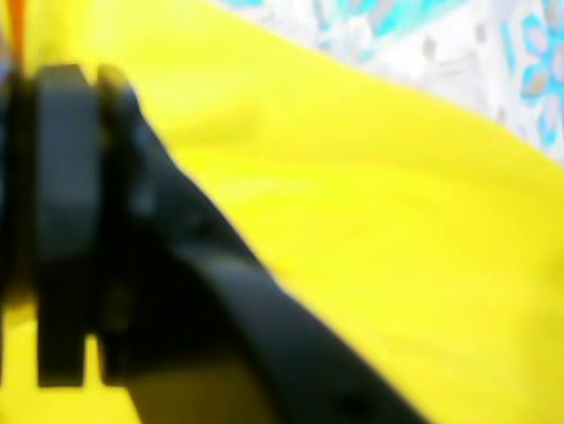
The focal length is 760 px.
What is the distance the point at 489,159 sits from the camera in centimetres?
28.9

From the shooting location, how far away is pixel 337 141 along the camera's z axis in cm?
22.9

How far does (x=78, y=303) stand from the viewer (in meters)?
0.10

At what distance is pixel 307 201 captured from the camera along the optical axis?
0.737 feet

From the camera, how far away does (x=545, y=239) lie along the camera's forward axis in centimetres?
32.0

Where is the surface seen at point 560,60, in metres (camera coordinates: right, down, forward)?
(0.108, -0.062, 0.350)

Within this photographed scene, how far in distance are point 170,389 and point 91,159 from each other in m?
0.03

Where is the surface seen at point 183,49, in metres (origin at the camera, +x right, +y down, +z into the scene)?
(-0.024, -0.039, 0.183)

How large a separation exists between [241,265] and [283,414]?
21 mm

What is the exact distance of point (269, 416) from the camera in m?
0.07

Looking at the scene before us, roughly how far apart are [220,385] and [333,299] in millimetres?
161

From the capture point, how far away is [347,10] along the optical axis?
0.810 feet

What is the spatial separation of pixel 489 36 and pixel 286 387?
26.1 centimetres

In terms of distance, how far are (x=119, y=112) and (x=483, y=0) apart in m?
0.23

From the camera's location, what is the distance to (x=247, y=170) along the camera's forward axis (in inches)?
8.07

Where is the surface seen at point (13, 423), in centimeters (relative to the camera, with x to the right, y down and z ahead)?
(-5.6, 4.5, 15.4)

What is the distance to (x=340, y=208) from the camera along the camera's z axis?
0.772ft

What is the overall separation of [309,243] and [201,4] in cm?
7.5
